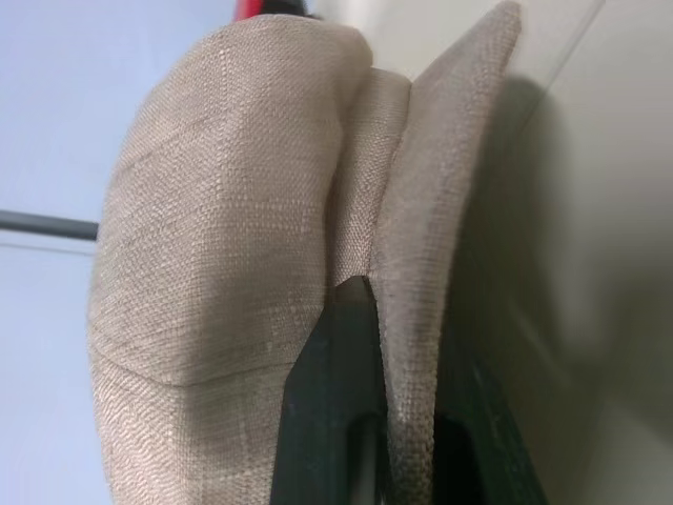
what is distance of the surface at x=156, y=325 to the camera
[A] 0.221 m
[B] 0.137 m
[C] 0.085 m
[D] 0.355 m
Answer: [C]
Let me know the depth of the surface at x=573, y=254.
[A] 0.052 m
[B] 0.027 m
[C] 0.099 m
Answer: [C]
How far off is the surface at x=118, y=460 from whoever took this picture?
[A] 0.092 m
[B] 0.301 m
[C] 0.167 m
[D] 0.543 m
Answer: [A]
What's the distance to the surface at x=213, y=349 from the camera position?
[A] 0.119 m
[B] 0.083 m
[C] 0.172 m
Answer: [B]
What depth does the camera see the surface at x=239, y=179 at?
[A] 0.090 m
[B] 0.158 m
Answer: [A]
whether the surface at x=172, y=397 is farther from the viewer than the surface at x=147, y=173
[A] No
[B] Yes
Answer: [A]
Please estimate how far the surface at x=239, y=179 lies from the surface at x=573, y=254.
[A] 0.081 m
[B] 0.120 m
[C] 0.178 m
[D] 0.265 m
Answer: [A]
